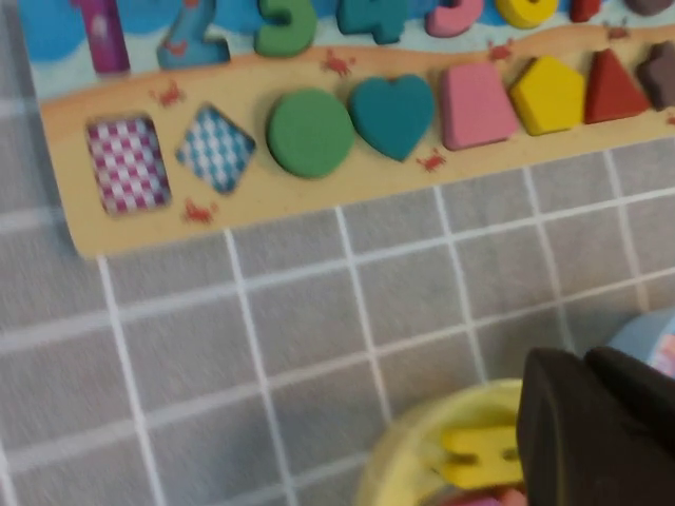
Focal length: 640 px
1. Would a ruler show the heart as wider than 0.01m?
yes
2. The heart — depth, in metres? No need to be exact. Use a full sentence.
The heart has a depth from the camera of 0.26m.
